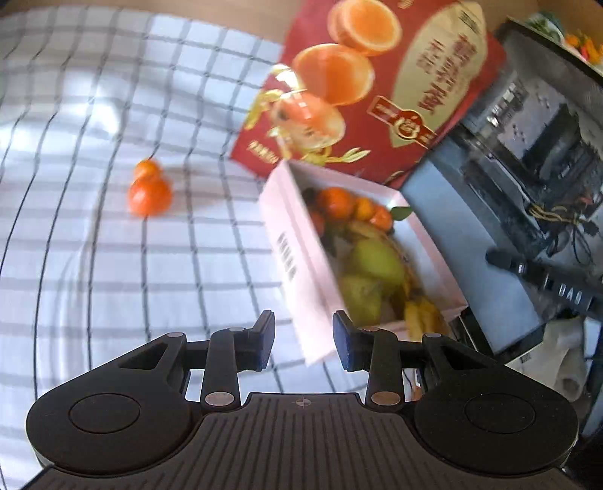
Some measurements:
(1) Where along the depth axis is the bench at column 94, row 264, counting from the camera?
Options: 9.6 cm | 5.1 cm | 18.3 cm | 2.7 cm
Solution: 18.3 cm
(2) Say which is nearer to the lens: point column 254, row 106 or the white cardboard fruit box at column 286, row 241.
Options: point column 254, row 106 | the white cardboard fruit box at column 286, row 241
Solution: the white cardboard fruit box at column 286, row 241
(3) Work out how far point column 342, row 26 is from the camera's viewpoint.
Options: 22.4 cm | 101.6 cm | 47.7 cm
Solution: 22.4 cm
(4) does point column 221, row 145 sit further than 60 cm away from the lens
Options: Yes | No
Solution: No
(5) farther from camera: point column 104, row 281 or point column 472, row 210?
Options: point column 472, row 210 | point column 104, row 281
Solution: point column 472, row 210
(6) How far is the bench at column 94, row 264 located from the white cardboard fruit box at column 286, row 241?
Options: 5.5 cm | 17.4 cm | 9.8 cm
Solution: 17.4 cm
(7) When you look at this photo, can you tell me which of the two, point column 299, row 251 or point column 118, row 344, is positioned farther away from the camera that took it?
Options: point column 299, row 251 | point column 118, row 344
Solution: point column 299, row 251
